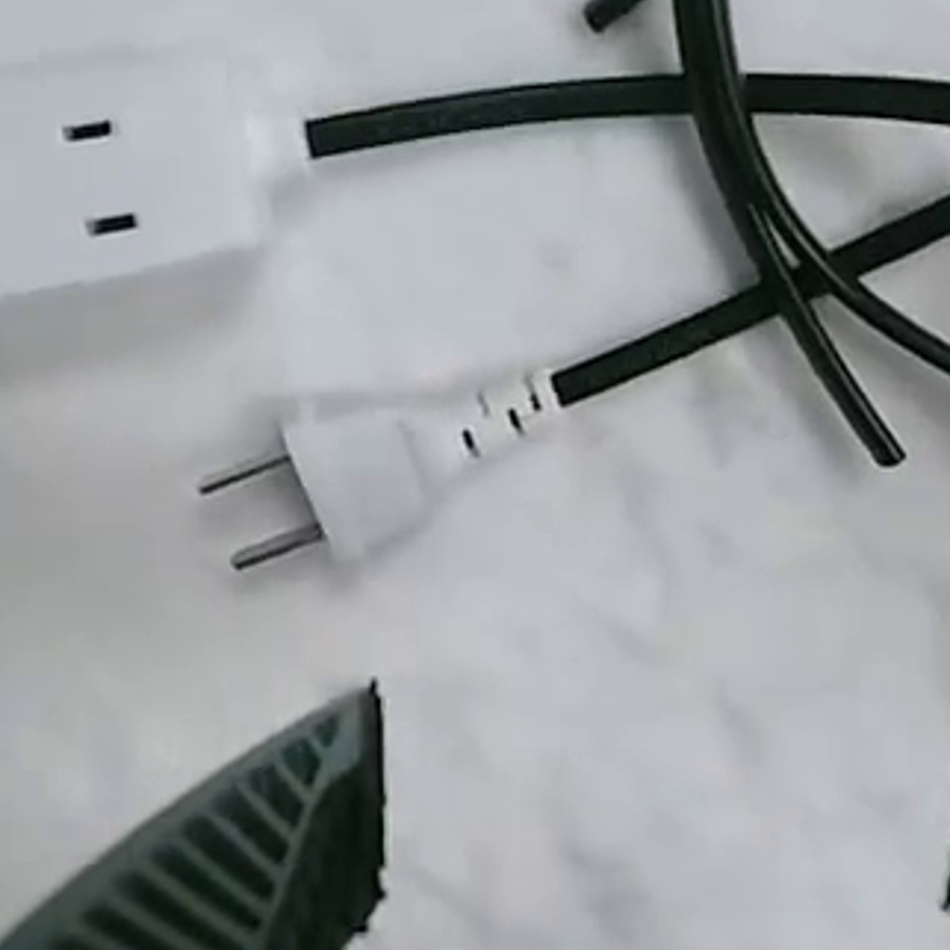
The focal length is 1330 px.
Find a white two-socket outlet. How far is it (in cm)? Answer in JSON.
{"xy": [92, 169], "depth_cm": 17.4}
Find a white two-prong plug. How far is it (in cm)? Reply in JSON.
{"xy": [376, 464], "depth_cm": 19.3}
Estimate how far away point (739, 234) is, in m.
0.187
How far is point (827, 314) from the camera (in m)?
0.189
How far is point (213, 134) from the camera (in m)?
0.174
